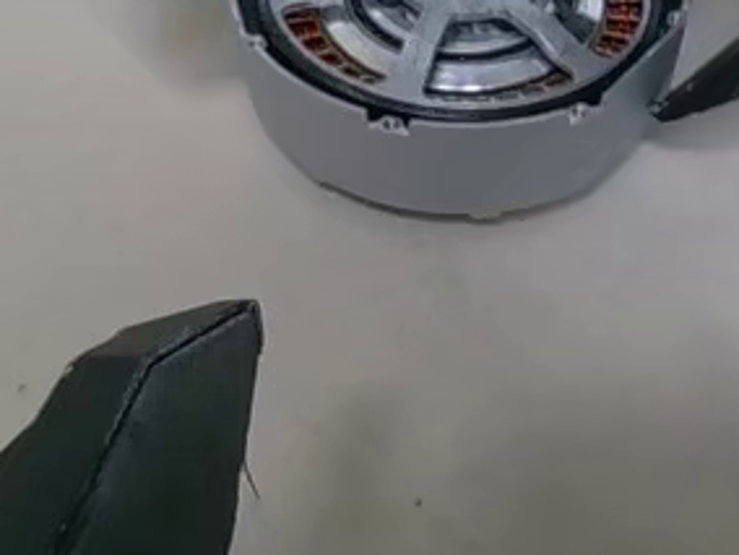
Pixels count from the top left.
i need the depth for the surface at <519, 517>
=> 16.1 centimeters
does the camera sit more than 42 centimeters from the surface at <657, 282>
Write 1 for yes and 0 for no.
=> 0
Using depth, how far is the motor housing at pixel <448, 74> from the surface at <519, 517>?
=> 7.9 centimeters
Depth estimate for the motor housing at pixel <448, 74>, please.
=> 18.6 centimeters
Is the surface at <55, 282> out past 8.6 centimeters from the camera? Write 1 for yes and 0 for no.
=> 1
How far off is the surface at <422, 95> from whoever took this picture?
=> 18.1 centimeters
